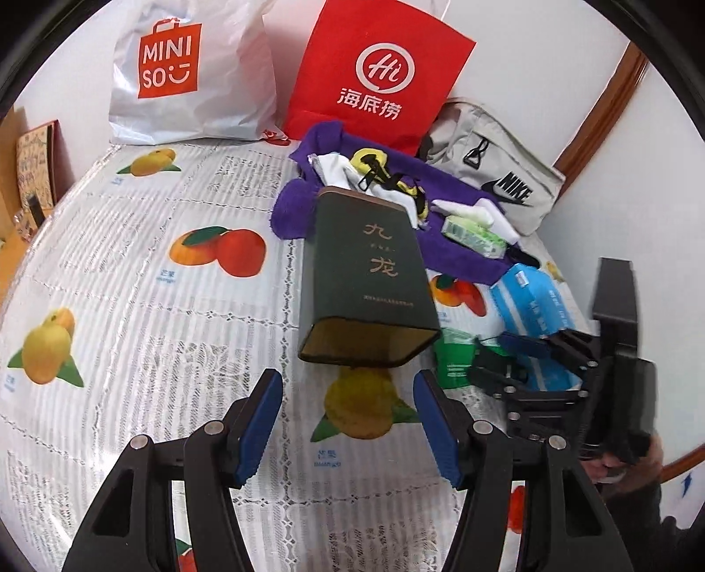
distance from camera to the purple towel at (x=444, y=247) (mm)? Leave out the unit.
260
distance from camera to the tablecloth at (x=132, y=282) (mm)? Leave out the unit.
158
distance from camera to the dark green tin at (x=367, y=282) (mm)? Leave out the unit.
153
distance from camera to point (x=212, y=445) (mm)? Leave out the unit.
65
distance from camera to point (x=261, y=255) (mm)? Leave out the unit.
215
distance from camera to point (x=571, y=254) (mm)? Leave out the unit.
558
